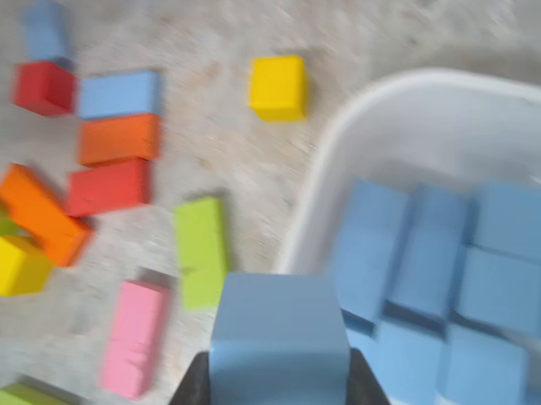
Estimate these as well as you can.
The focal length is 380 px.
Find the true width of the pink brick seen at (142, 297). Round it. Answer: approx. 3 centimetres
